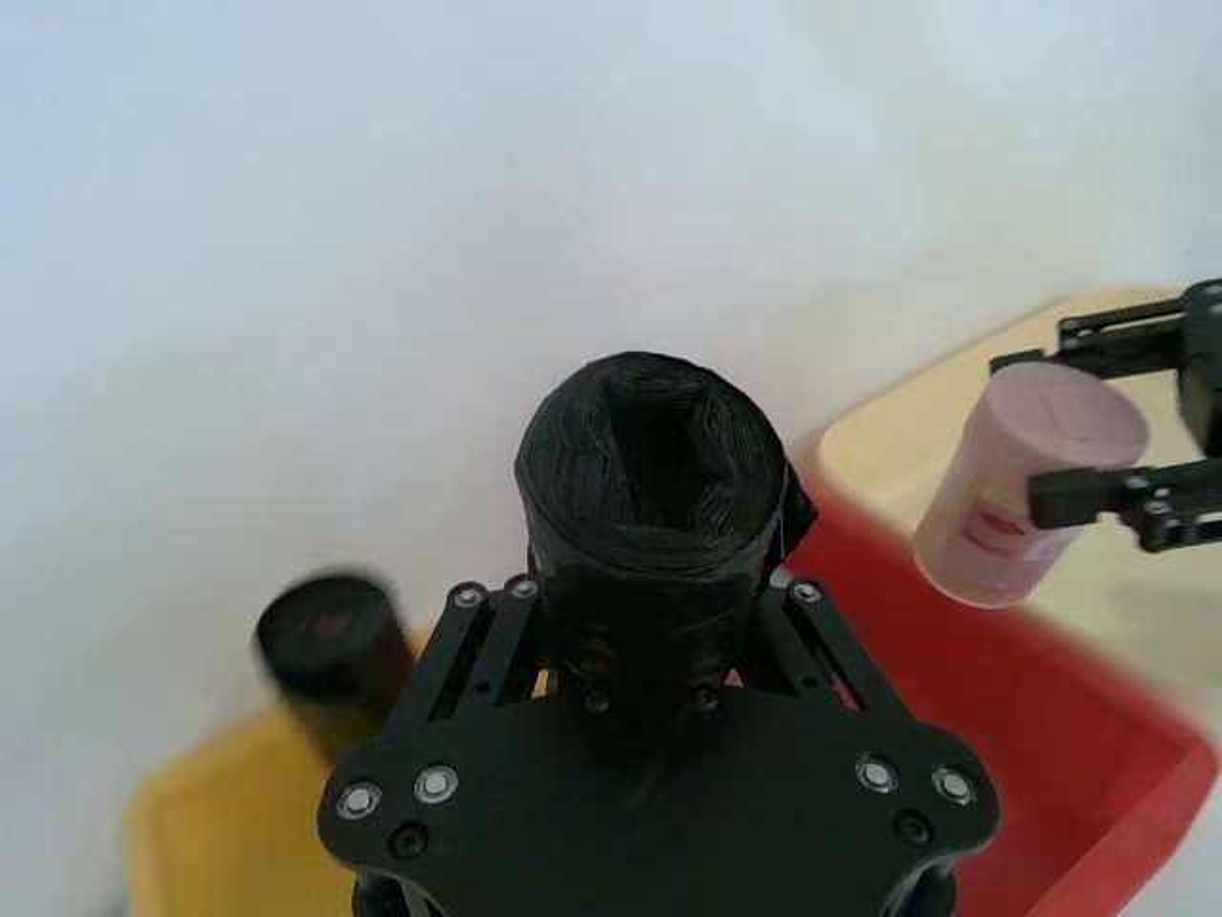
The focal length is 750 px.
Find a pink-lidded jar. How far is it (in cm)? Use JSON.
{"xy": [1041, 419], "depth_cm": 21.9}
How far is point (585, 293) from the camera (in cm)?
33.8
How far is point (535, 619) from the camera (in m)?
0.15
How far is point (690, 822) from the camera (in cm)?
9.6
